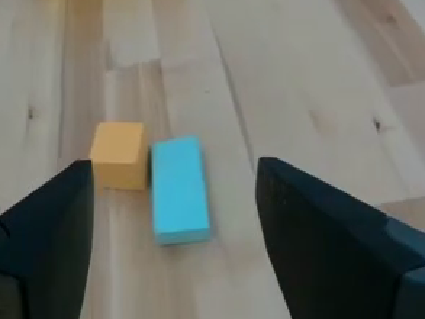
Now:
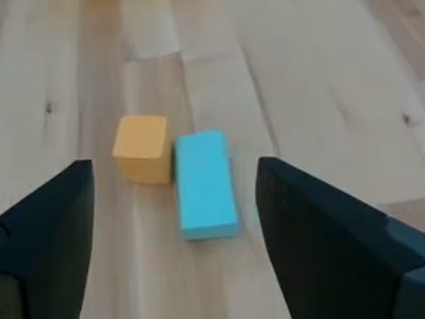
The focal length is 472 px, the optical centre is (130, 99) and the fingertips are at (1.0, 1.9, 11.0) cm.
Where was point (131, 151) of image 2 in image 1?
[108, 157]
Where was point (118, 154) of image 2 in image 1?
[95, 160]
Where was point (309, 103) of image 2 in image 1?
[284, 109]
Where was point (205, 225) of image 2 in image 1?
[178, 229]
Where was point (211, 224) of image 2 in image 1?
[183, 228]
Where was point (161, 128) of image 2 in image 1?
[138, 134]
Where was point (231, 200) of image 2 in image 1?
[204, 205]
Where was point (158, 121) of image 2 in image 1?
[135, 127]
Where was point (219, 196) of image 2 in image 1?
[192, 201]
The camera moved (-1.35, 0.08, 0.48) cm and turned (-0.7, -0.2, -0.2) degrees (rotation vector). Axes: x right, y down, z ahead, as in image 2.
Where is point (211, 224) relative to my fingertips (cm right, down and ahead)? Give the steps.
Match in image 1: (183, 228)
Lens distortion: small
Without the rotation = (183, 228) rotated by (0.7, 0.2, 0.2) degrees = (184, 222)
Parallax in x = 184 - 211 = -27 px
Pixels from centre = 184 - 130 = 54 px
Depth = (focal length * move right - pixels from centre * move ahead) / parallax = (472 * (-1.35) - 54 * 0.48) / (-27) = (-637.2 - 25.92) / (-27) = -663.12 / (-27) = 24.6 cm
Right of the camera = (x - centre x) * depth / focal length = (211 - 130) * 24.6 / 472 = 4.2 cm
Down from the camera = (y - centre y) * depth / focal length = (224 - 99) * 24.6 / 472 = 6.5 cm
Offset = (right, down, depth) - fingertips = (4.2, 6.5, 24.6) - (1.0, 1.9, 11.0) = (3.2, 4.6, 13.6) cm
Is that point where the fingertips would close? no
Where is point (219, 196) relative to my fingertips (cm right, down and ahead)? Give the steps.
Match in image 1: (192, 201)
Lens distortion: small
Without the rotation = (192, 201) rotated by (0.7, 0.2, 0.2) degrees = (193, 195)
Parallax in x = 193 - 219 = -26 px
Pixels from centre = 193 - 130 = 63 px
Depth = (focal length * move right - pixels from centre * move ahead) / parallax = (472 * (-1.35) - 63 * 0.48) / (-26) = (-637.2 - 30.24) / (-26) = -667.44 / (-26) = 25.7 cm
Right of the camera = (x - centre x) * depth / focal length = (219 - 130) * 25.7 / 472 = 4.8 cm
Down from the camera = (y - centre y) * depth / focal length = (196 - 99) * 25.7 / 472 = 5.3 cm
Offset = (right, down, depth) - fingertips = (4.8, 5.3, 25.7) - (1.0, 1.9, 11.0) = (3.8, 3.4, 14.7) cm
Is that point where the fingertips would close? no
